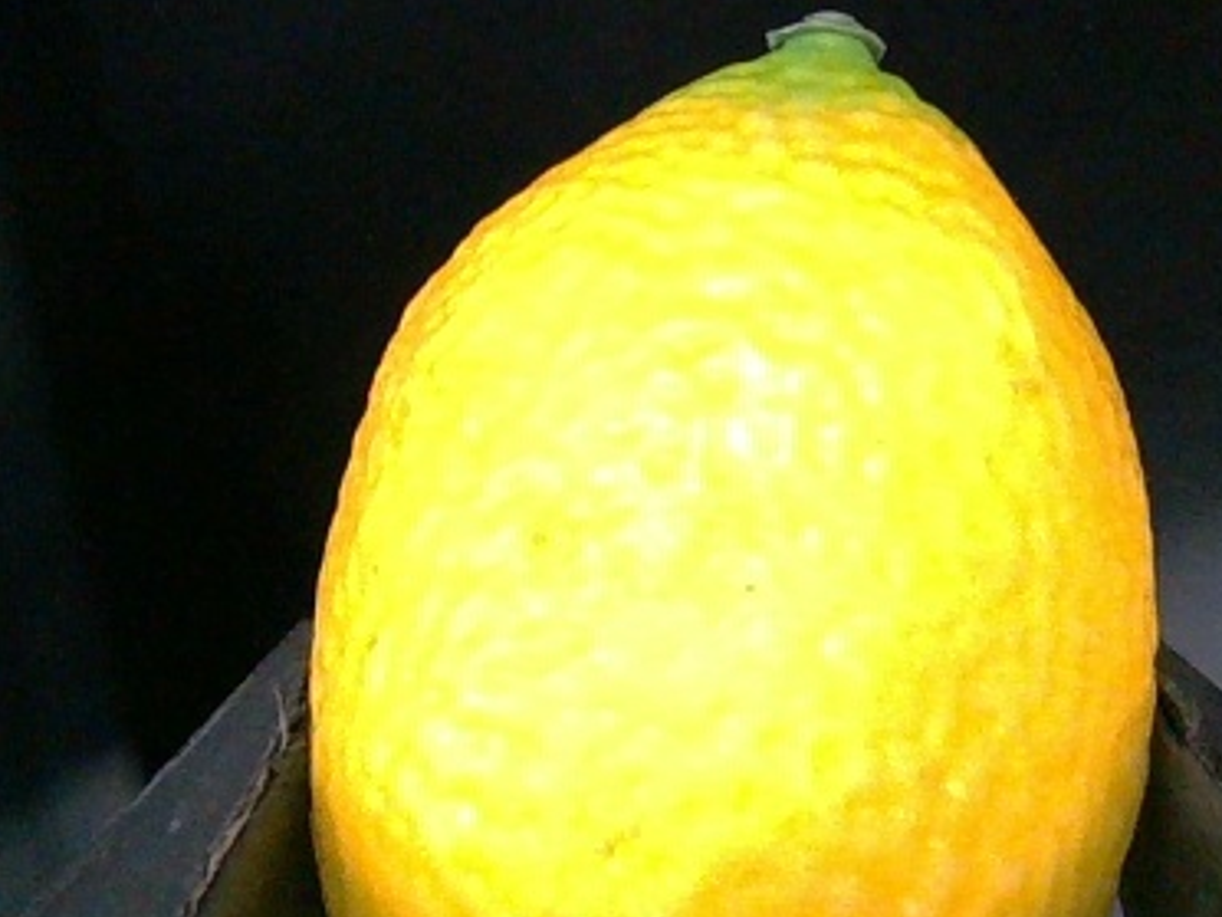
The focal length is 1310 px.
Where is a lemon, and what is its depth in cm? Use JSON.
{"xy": [734, 609], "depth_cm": 6.8}
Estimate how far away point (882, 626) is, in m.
0.069
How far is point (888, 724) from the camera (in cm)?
6.8
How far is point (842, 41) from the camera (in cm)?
9.4
